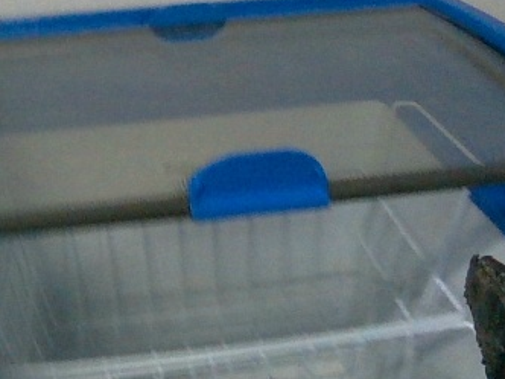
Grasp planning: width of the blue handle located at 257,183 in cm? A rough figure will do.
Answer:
roughly 3 cm
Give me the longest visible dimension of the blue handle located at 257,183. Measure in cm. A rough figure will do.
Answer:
roughly 8 cm
